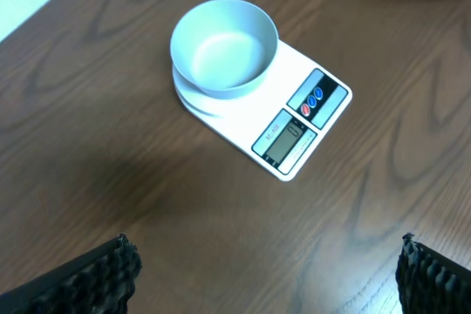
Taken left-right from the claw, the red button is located 2 in right.
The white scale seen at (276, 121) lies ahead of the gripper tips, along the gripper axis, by 10 in.
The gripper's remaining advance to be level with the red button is 11 in.
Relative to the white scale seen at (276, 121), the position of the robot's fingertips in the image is lower.
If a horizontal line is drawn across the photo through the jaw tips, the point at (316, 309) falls below it.
